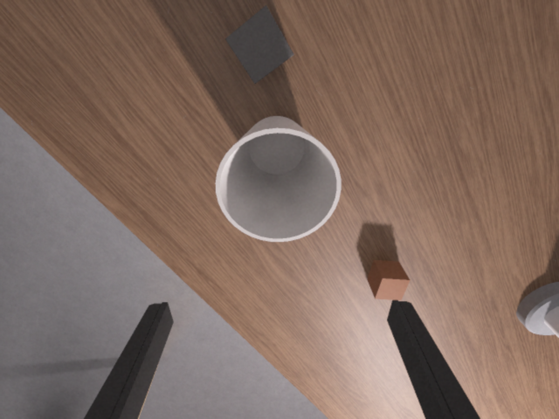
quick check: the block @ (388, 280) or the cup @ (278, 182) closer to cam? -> cup
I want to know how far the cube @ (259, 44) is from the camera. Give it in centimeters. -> 21.0
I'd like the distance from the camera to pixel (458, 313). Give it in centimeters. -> 41.7
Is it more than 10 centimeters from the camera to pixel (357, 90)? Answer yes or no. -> yes
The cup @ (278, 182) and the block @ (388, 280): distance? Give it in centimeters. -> 17.8
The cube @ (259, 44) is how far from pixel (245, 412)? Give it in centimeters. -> 228.2
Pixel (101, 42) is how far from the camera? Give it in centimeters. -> 23.9
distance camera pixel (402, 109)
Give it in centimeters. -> 27.1
